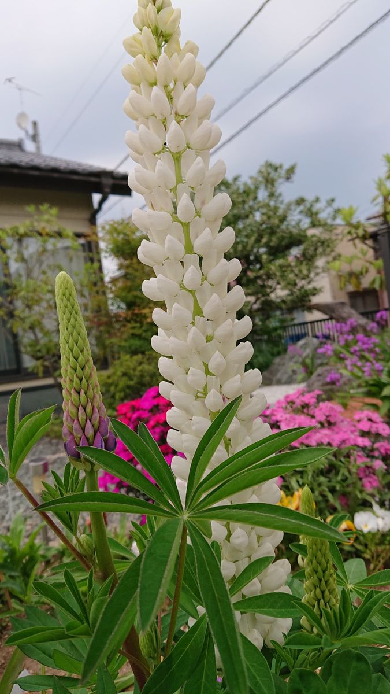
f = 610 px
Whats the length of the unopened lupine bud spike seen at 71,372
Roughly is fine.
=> The span of the unopened lupine bud spike seen at 71,372 along its longest direction is 13 centimeters.
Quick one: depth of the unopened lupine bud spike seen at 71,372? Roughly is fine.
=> Measured from the camera, the unopened lupine bud spike seen at 71,372 is 39 centimeters away.
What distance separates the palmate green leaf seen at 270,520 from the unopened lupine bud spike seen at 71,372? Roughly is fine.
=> Between the palmate green leaf seen at 270,520 and the unopened lupine bud spike seen at 71,372, the distance is 15 centimeters.
